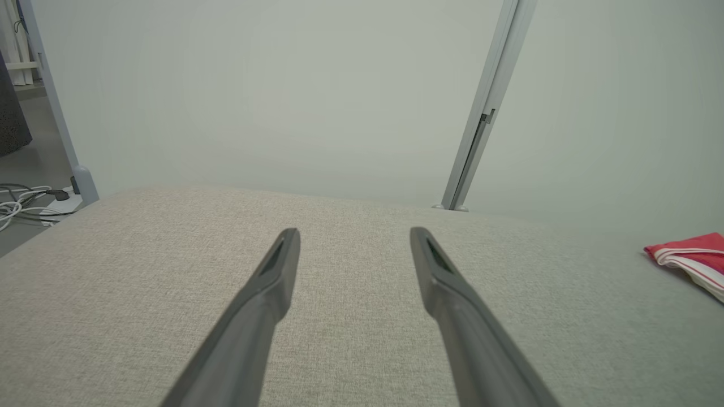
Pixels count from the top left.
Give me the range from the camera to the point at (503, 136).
The point at (503, 136) sits about 66.9 cm away.
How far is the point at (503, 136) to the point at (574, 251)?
They're about 37.1 cm apart.
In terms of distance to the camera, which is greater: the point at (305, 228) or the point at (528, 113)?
The point at (528, 113) is deeper.
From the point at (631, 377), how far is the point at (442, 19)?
Around 60.4 cm.
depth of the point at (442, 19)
Looks like 54.8 cm.
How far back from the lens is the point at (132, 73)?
Somewhere near 55.7 cm.
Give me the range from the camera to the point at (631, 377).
That's 20.9 cm.
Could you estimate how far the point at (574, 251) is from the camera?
That's 37.4 cm.
